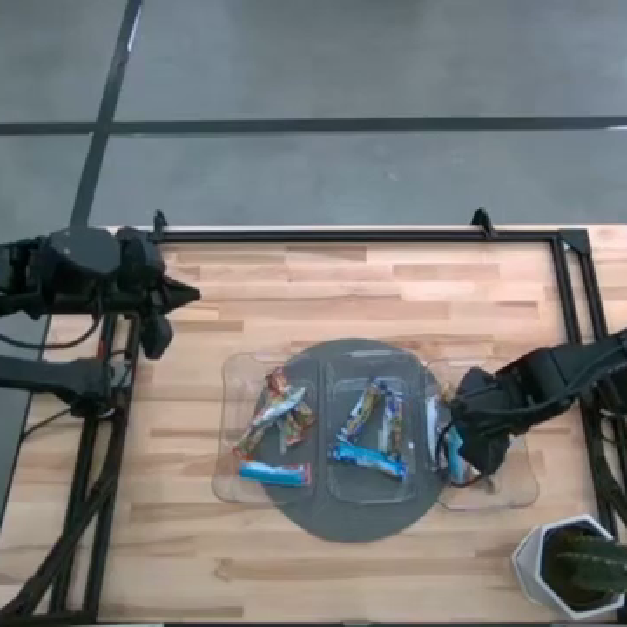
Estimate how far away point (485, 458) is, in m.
0.79
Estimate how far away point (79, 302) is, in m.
0.66
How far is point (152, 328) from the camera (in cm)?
68.1
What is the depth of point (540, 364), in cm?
66.7
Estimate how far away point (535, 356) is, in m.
0.67
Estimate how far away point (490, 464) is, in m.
0.79
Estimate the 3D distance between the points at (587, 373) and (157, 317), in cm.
52.3
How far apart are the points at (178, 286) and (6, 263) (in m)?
0.21
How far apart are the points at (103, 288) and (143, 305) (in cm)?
5.8
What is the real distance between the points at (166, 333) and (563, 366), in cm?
48.1
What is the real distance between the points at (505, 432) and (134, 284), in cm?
55.6
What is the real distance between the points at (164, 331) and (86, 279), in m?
0.11
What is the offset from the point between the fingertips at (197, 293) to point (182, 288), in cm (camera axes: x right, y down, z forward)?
-1.6, -0.6, -2.3
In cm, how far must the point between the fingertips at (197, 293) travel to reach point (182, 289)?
3.2
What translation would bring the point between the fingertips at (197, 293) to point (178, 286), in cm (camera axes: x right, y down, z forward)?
-1.9, -0.9, -2.8
